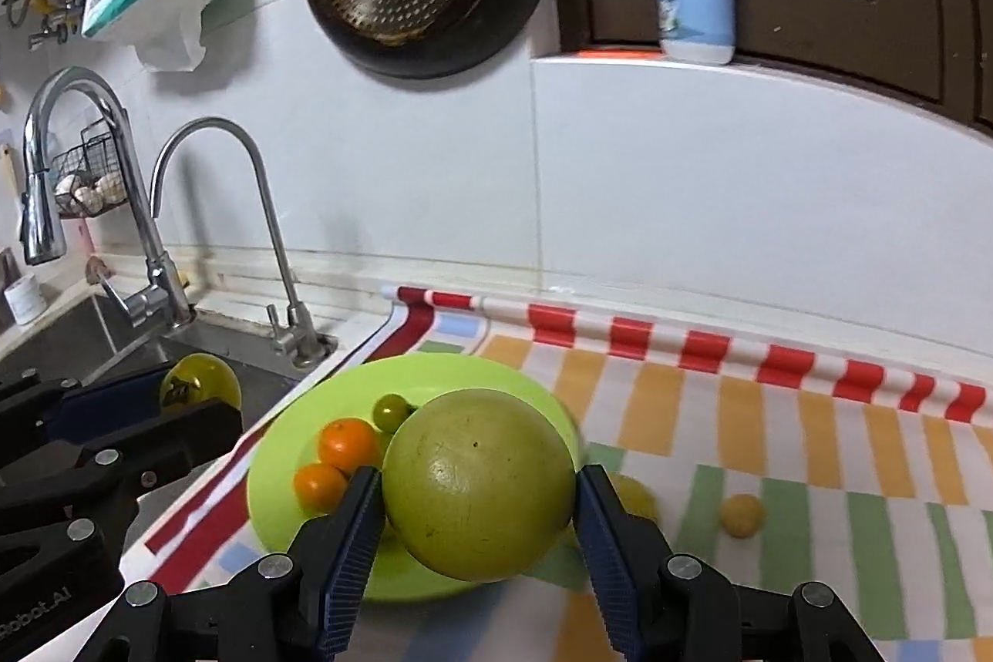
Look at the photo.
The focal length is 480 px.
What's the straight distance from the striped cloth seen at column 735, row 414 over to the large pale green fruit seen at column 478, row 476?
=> 30.9 cm
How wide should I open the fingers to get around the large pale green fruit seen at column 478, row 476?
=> 4.6 cm
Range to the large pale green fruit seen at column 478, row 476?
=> 9.9 cm
